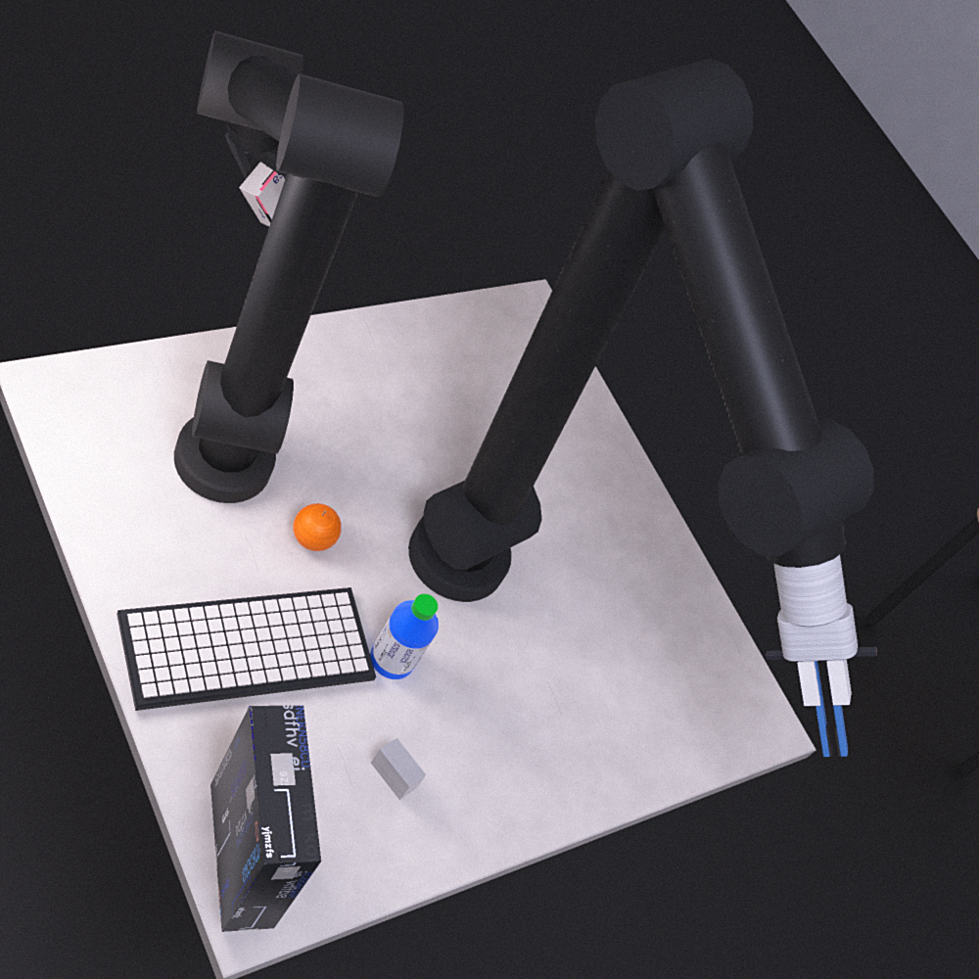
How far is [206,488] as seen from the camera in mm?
1951

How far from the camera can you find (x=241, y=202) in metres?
3.471

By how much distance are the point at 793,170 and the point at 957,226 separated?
1.721 feet

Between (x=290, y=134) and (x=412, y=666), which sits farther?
(x=412, y=666)

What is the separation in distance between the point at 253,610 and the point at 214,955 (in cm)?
42.6

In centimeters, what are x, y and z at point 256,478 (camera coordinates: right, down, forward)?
(-30.5, -1.5, 197.5)

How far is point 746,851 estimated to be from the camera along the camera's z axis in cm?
297.3

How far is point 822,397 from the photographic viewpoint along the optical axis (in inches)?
148.67

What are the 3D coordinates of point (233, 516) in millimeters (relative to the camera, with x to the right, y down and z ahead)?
(-334, 35, 1973)

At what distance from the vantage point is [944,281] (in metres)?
4.211

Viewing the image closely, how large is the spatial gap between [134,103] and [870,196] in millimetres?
2072

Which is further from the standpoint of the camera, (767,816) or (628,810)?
(767,816)

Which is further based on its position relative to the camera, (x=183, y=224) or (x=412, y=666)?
(x=183, y=224)

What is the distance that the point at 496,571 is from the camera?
2024 mm

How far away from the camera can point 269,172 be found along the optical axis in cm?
210.0

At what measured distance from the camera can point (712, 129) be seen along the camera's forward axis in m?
1.445

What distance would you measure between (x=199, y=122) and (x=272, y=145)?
1.713m

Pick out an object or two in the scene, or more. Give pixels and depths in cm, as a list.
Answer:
- box (264, 818): 153.1 cm
- keyboard (243, 647): 185.6 cm
